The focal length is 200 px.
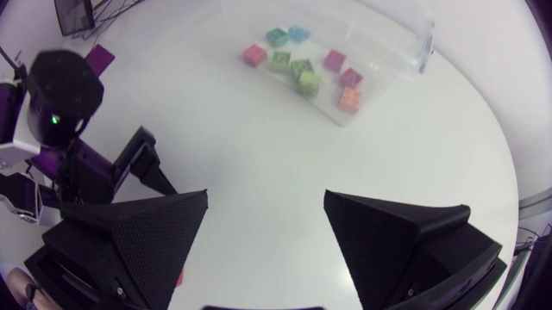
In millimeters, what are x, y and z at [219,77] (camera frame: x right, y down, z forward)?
(-87, -120, 327)

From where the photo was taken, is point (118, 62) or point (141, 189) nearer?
point (141, 189)

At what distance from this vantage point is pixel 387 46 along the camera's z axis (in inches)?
4.54

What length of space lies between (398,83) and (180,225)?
16.42 inches

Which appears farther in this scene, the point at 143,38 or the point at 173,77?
the point at 143,38

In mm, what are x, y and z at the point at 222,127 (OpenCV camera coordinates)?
(-69, -26, 293)

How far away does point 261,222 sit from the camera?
24.3 centimetres

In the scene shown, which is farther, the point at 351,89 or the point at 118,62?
the point at 118,62

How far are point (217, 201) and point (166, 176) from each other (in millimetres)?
92

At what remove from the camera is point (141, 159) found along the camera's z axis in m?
0.165

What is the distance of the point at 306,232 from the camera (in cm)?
23.6

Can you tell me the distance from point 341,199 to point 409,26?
61.7 centimetres

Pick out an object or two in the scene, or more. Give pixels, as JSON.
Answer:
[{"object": "clear container", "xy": [423, 46]}]

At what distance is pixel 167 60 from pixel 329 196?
415mm

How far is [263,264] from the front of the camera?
22.3 cm

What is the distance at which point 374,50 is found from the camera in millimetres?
125

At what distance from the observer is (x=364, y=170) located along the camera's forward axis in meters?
0.261

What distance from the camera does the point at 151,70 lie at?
350 mm
